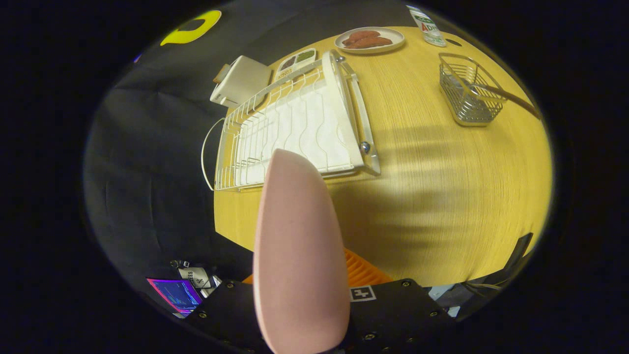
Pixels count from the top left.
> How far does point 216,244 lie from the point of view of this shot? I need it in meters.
~0.833 meters
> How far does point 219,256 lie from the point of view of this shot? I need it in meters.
~0.840 meters
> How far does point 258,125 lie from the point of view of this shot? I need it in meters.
~0.390 meters
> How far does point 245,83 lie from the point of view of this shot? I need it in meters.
~0.341 meters
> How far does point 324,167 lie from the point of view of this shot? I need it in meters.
~0.271 meters
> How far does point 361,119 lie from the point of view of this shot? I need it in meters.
~0.243 meters
